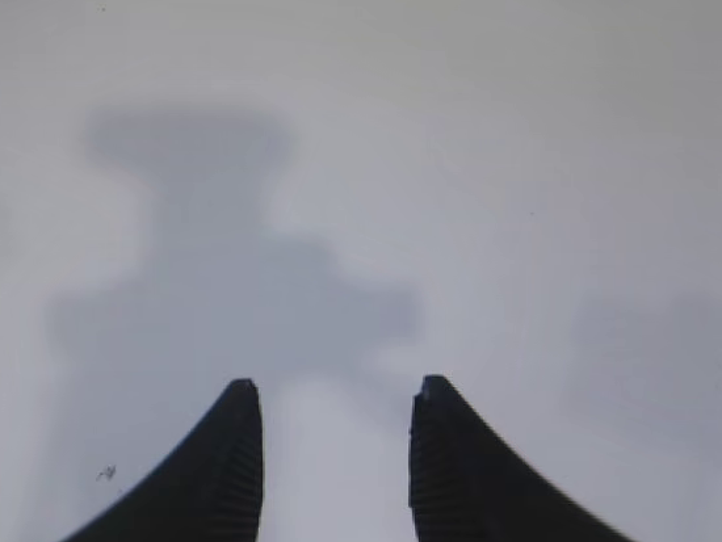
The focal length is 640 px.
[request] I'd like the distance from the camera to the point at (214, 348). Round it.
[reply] 11 inches
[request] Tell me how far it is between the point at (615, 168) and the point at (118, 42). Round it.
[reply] 10 inches
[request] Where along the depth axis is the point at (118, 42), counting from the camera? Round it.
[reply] 13 inches
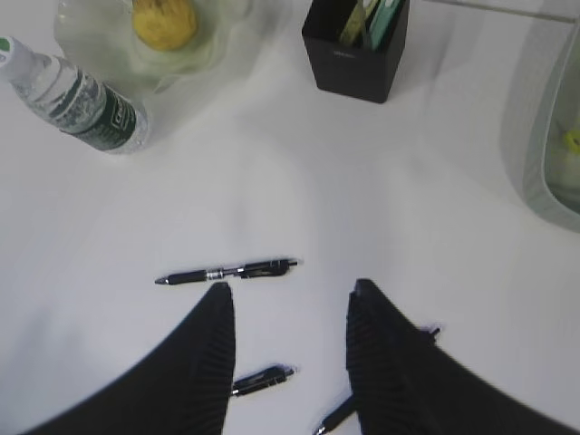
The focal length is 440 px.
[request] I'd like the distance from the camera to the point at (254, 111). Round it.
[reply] 19 inches
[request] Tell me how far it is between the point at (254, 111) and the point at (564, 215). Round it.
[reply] 12 inches
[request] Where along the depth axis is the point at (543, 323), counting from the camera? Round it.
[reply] 15 inches
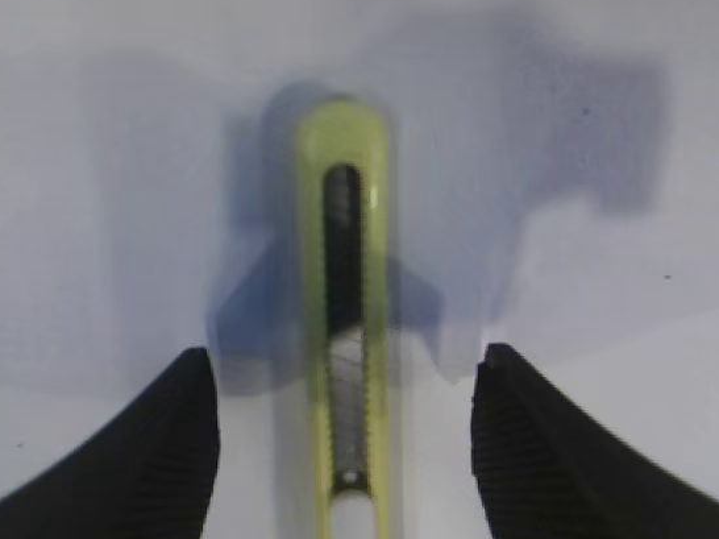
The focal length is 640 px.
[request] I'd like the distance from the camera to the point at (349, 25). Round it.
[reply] 4 inches
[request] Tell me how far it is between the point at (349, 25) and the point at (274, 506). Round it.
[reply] 4 inches
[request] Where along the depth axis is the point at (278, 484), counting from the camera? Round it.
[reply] 6 inches
